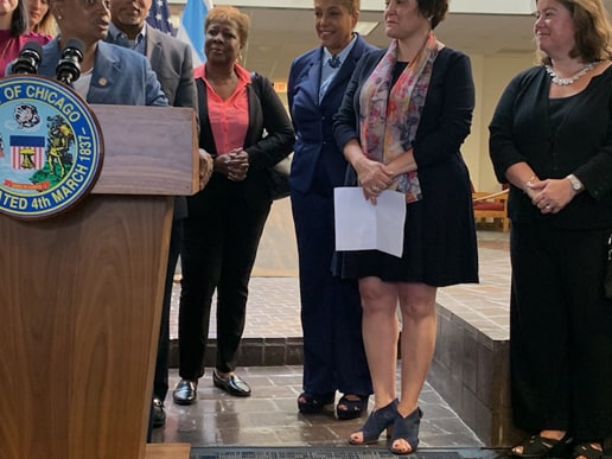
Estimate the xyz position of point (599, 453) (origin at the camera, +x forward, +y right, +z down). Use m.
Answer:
(2.83, 0.96, 0.73)

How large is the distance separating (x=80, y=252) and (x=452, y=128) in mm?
1384

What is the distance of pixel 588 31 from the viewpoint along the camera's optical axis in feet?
8.95

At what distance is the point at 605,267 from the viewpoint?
9.07 ft

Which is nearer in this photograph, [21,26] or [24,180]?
[24,180]

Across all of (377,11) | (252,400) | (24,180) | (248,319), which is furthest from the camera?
(377,11)

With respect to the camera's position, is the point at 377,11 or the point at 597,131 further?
the point at 377,11

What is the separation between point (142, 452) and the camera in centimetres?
216

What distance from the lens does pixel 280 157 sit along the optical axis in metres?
3.51

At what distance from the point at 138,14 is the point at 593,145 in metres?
1.54

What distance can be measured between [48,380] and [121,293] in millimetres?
254

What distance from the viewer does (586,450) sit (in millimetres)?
2824

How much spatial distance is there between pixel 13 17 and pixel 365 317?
1568mm

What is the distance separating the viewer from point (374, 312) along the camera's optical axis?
3.07 meters

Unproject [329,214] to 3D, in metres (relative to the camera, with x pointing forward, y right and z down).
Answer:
(3.33, 0.09, -0.06)

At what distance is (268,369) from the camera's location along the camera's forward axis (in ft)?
14.0

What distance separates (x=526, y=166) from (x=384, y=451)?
3.50 feet

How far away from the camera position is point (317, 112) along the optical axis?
328 centimetres

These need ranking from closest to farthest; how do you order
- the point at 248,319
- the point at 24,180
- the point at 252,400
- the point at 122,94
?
the point at 24,180 → the point at 122,94 → the point at 252,400 → the point at 248,319

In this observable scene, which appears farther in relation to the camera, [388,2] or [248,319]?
[248,319]

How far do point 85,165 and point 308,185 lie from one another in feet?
5.09

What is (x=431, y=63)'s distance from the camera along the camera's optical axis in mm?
2924

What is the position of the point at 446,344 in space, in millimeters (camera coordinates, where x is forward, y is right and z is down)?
(3743, 601, 491)
